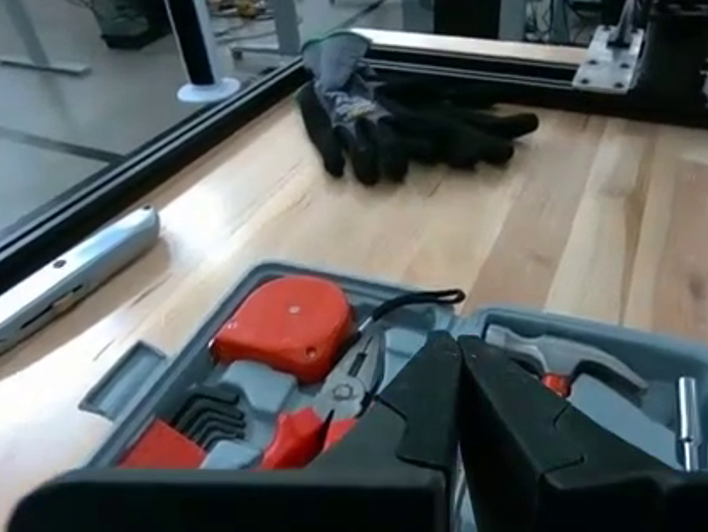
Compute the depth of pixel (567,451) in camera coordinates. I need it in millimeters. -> Around 60 millimeters.
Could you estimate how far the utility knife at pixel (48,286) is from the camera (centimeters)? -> Depth: 34.4 centimeters.
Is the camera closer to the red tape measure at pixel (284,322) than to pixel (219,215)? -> Yes.
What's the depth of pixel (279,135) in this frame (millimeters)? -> It's 526 millimeters away.
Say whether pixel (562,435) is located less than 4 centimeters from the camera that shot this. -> No.
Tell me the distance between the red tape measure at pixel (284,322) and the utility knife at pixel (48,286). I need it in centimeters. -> Best guess: 15.9 centimeters.
